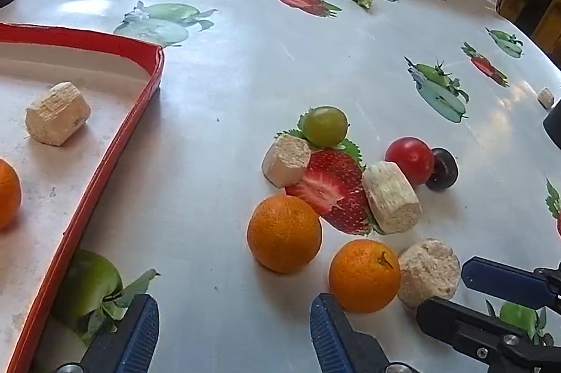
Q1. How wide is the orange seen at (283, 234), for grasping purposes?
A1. About 3cm.

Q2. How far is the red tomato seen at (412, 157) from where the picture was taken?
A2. About 20cm from the camera.

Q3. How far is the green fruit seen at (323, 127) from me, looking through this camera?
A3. 21cm from the camera.

